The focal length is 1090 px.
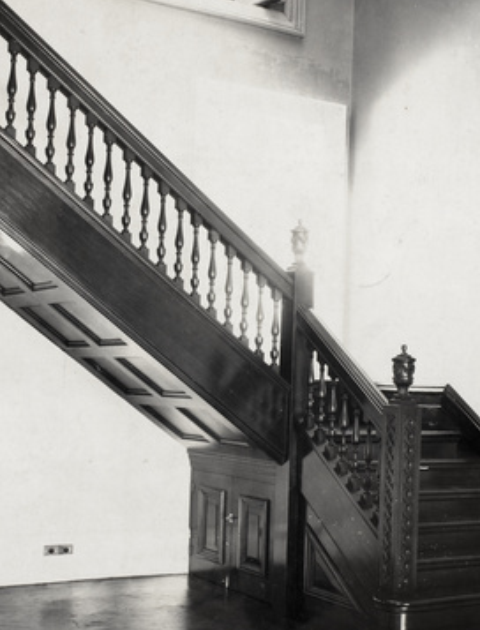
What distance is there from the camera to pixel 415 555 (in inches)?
228

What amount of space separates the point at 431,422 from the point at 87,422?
2.35m

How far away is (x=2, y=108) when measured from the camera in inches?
290

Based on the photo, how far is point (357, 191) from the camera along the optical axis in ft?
28.4

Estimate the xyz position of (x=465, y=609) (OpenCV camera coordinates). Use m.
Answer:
(1.22, 1.60, 5.89)

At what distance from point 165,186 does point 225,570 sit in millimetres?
2730

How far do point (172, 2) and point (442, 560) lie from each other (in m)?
4.41

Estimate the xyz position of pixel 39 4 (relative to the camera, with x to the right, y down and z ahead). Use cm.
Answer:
(-137, -212, 752)

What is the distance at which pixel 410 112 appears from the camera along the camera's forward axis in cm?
815

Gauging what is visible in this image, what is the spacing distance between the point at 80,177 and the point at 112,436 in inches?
71.8

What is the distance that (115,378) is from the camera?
7.34m

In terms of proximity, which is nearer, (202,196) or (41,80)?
(202,196)

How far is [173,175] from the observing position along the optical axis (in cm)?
617

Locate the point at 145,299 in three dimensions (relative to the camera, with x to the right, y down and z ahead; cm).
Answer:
(-53, -9, 610)

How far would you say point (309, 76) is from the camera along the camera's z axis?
28.2ft

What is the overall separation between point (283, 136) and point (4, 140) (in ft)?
10.6

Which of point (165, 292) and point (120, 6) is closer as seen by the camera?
point (165, 292)

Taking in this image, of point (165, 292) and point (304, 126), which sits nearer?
point (165, 292)

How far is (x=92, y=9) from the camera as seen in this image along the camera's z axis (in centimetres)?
771

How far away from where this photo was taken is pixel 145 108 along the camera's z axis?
791 centimetres

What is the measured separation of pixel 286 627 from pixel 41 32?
428 cm
